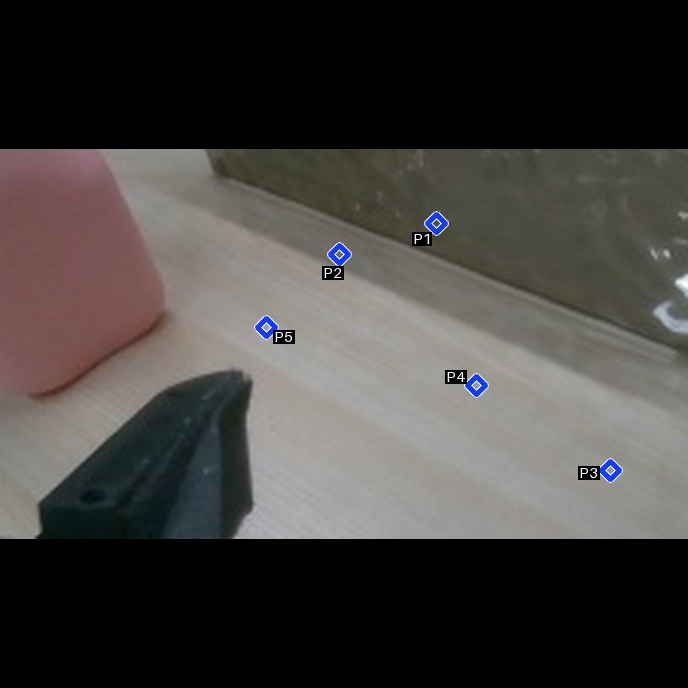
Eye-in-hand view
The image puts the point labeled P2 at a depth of 0.28 m.
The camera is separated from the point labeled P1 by 0.25 m.
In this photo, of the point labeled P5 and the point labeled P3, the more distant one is the point labeled P5.
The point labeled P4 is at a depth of 0.22 m.
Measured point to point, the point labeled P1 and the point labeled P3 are 0.11 m apart.
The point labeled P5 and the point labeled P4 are 0.08 m apart.
